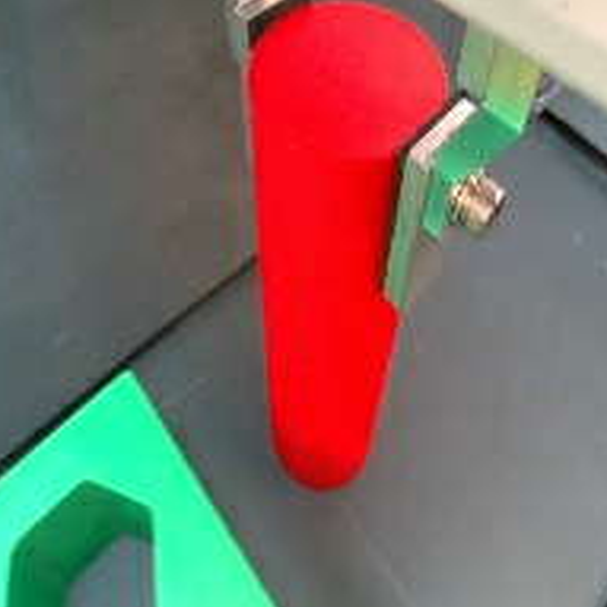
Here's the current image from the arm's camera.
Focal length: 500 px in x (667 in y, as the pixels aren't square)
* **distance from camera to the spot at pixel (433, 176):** 107 millimeters.
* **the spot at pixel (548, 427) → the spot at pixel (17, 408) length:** 255 millimeters.
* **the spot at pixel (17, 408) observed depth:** 227 millimeters.
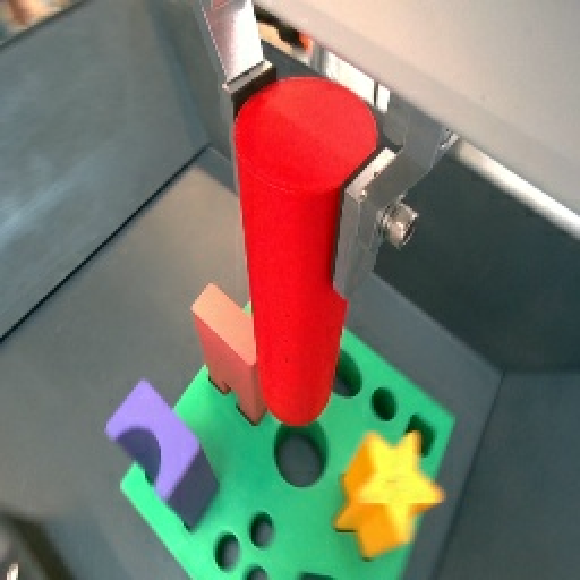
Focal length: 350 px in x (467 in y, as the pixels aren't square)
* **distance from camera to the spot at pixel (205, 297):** 284 millimeters.
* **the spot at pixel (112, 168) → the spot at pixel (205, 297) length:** 309 millimeters.
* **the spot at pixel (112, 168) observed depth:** 496 millimeters.
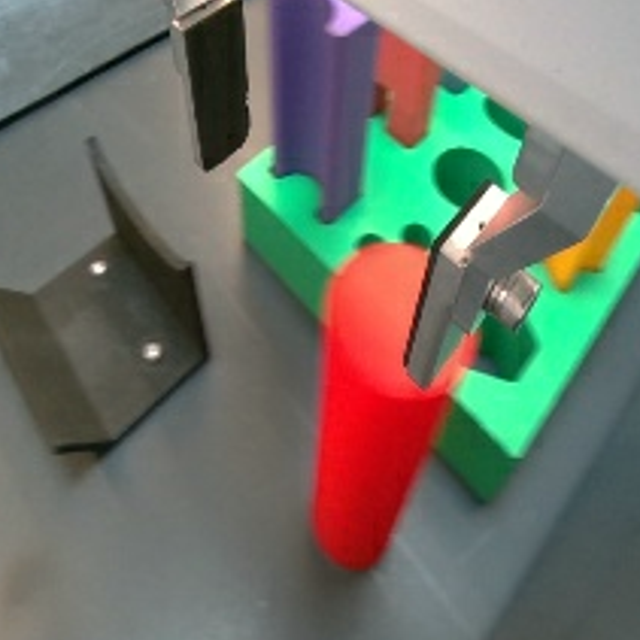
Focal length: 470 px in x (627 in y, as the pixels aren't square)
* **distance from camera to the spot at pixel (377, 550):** 252 millimeters.
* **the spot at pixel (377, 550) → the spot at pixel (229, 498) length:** 92 millimeters.
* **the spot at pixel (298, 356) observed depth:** 332 millimeters.
